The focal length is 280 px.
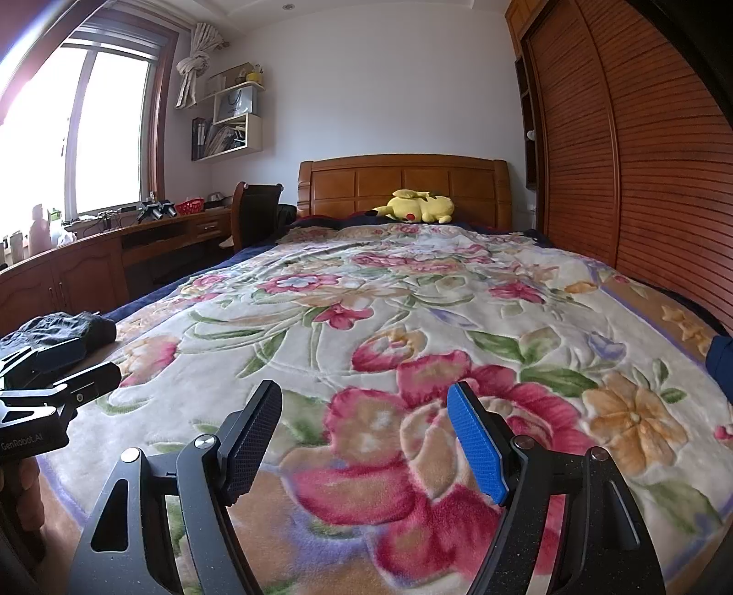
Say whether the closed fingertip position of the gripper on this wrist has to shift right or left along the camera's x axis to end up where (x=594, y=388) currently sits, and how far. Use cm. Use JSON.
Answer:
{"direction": "right", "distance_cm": 28.2}

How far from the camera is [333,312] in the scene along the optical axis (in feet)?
1.678

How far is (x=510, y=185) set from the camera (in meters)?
1.520

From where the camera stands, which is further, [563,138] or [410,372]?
[563,138]

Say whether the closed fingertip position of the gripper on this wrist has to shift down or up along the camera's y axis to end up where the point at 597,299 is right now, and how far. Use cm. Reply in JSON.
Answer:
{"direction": "up", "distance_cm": 5.9}

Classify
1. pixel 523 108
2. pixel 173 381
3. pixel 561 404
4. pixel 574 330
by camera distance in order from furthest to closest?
pixel 523 108, pixel 574 330, pixel 173 381, pixel 561 404

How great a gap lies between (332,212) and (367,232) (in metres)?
0.440

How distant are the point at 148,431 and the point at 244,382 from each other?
139 mm

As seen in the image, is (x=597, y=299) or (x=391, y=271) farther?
(x=391, y=271)

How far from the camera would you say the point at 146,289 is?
111.3 centimetres

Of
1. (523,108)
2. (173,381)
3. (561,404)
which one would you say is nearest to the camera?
(561,404)

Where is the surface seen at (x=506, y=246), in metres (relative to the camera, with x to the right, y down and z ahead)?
(0.606, -0.271, 1.080)

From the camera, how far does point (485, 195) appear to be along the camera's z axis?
155.9 cm

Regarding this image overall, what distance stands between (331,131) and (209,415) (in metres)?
1.942

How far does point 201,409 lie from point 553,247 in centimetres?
142.8

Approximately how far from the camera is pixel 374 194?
1.679 metres

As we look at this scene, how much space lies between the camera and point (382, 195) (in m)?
1.671

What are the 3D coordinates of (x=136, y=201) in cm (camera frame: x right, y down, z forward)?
(-146.7, -70.5, 129.0)

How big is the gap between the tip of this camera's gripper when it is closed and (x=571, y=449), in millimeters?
226

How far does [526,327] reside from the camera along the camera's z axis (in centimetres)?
41.7

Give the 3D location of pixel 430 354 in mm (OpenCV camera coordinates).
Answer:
(89, 59, 369)

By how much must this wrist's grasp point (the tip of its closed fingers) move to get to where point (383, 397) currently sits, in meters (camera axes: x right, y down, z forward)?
(0.020, 0.056, 0.164)

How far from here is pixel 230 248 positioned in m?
1.545

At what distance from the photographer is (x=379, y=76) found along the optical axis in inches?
57.48

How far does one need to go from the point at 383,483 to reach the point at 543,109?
5.699ft

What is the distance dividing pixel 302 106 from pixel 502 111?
1.395 meters

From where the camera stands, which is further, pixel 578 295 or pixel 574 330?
pixel 578 295
